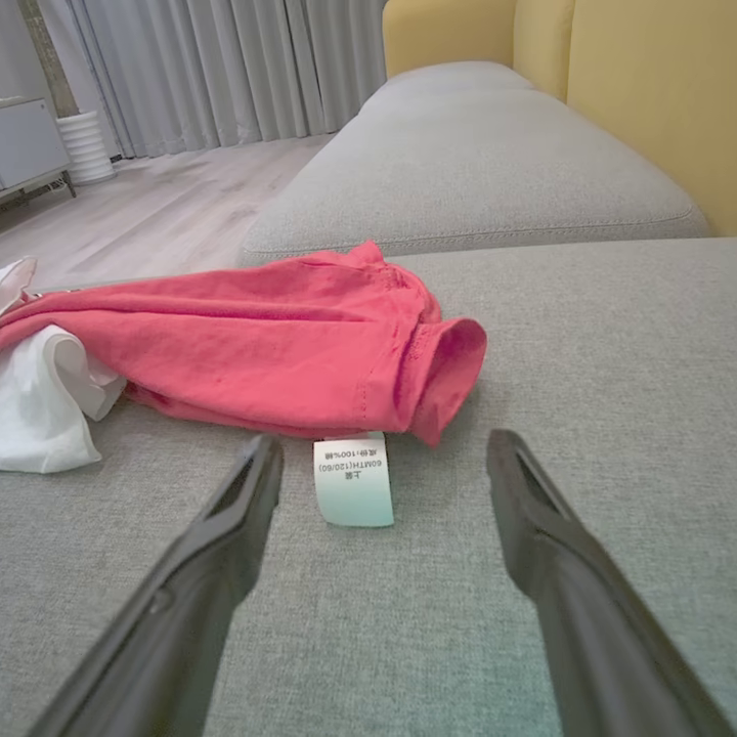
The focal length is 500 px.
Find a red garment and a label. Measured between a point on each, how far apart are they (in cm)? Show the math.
Red garment: at (301, 346), depth ≈ 22.6 cm
Label: at (351, 472), depth ≈ 17.2 cm
Difference in the image plane ≈ 5.6 cm
Depth difference = 22.6 − 17.2 = 5.4 cm
Straight-line distance = √(difference in the image plane² + depth difference²) = √(5.6² + 5.4²) = 7.8 cm
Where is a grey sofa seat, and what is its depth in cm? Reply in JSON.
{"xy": [465, 167], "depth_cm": 64.1}
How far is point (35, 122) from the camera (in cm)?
237.7
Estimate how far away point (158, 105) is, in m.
3.33
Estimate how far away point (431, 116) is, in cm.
100.7
